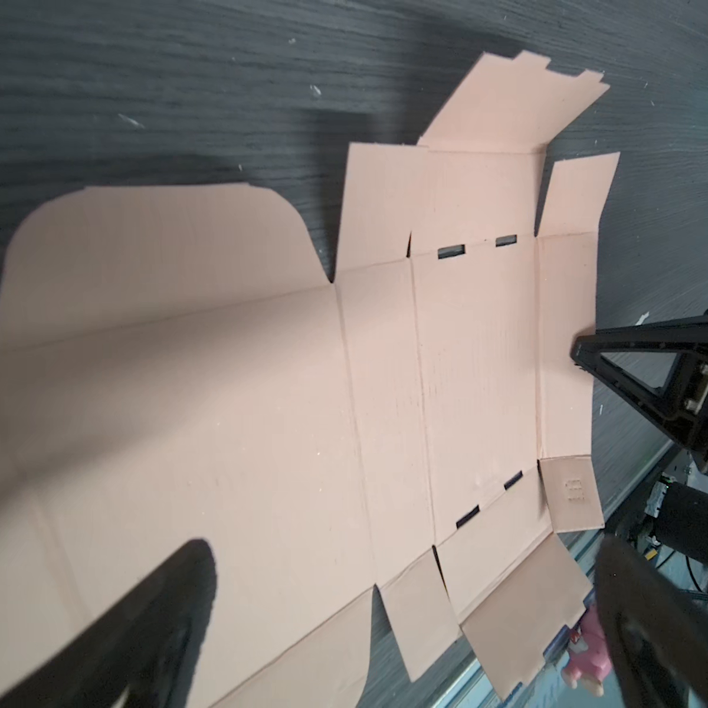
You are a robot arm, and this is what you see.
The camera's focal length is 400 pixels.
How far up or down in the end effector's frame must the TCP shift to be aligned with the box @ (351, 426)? In gripper coordinates, the vertical correction needed to align with the box @ (351, 426) is 2.1 centimeters down.
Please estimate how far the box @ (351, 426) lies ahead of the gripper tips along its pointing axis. Measured along the approach axis, the fingertips are short of the box @ (351, 426) by 7.7 centimeters.
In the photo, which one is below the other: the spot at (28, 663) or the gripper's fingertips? The spot at (28, 663) appears below the gripper's fingertips in the photo.
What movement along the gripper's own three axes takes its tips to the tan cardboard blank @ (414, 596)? In gripper coordinates, the offset from the fingertips to the tan cardboard blank @ (414, 596) is 1.0 centimeters to the right, 12.5 centimeters down and 7.2 centimeters forward.
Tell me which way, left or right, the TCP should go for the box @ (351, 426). From the hand's current position, the box @ (351, 426) is to the left.
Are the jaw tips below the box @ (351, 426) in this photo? Yes.
